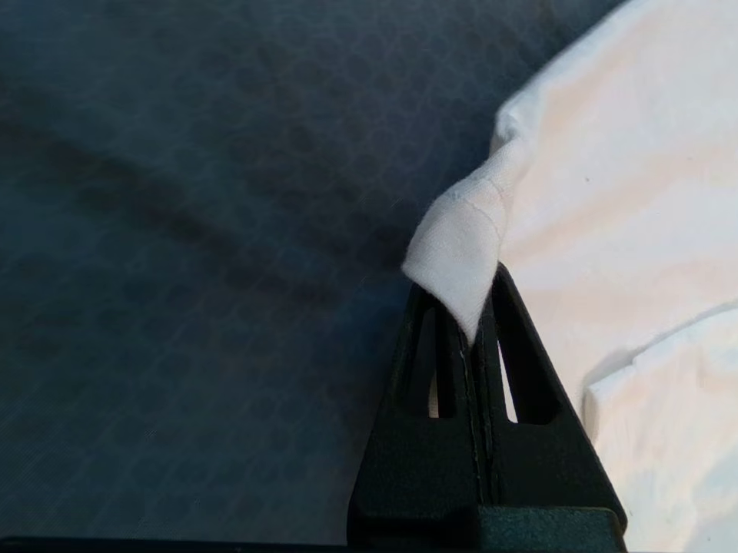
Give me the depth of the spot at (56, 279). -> The camera's distance to the spot at (56, 279) comes out to 9.5 centimeters.
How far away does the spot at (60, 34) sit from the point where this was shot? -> The spot at (60, 34) lies at roughly 9.3 centimeters from the camera.
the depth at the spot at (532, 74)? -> The spot at (532, 74) lies at roughly 15.2 centimeters from the camera.
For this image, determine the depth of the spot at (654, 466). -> Relative to the camera, the spot at (654, 466) sits at a depth of 20.0 centimeters.
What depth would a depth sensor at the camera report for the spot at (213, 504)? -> The z-distance from the camera to the spot at (213, 504) is 11.2 centimeters.
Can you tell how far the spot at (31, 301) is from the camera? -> The camera is separated from the spot at (31, 301) by 9.4 centimeters.
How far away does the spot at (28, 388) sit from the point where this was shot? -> The distance from the camera to the spot at (28, 388) is 9.5 centimeters.
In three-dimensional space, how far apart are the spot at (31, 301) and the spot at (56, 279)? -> Taking depth into account, the spot at (31, 301) and the spot at (56, 279) are 0.5 centimeters apart.
